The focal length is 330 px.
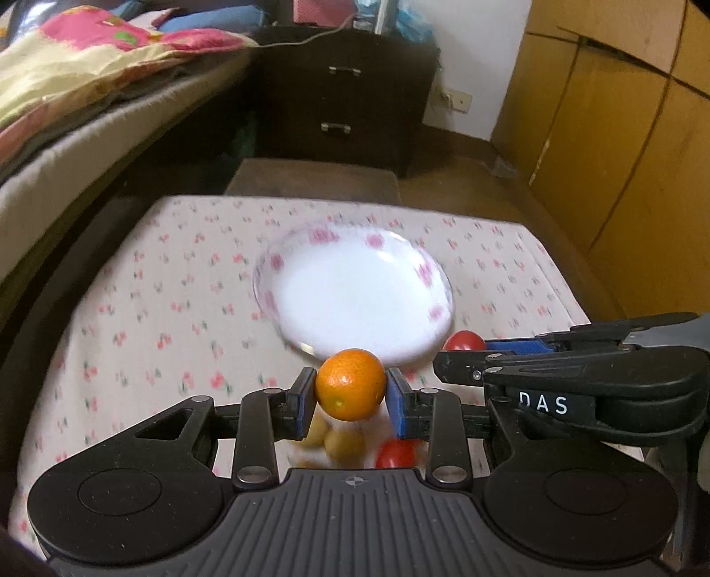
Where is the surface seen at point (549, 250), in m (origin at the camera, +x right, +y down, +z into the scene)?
(0.648, -0.166, 0.958)

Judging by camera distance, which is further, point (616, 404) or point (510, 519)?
point (616, 404)

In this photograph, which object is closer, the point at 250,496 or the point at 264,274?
the point at 250,496

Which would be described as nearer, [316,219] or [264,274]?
[264,274]

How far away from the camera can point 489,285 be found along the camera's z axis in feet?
1.24

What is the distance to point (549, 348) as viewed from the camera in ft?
0.53

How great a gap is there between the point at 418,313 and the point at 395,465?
0.15 metres

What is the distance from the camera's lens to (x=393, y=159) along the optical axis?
1069mm

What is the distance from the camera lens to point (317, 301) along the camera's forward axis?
0.31 m

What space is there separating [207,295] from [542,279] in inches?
16.23

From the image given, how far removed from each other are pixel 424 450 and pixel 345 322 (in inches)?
5.22

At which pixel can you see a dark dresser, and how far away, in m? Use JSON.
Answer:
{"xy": [346, 97], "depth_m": 0.898}

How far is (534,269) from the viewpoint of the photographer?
0.41 meters

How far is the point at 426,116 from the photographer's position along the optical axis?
1.29 meters

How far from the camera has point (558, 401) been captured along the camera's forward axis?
0.09 m

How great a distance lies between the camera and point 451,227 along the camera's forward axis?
1.460 ft

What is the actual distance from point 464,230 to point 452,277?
11.0cm

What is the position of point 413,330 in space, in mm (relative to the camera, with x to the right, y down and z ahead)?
(54, 27, 301)
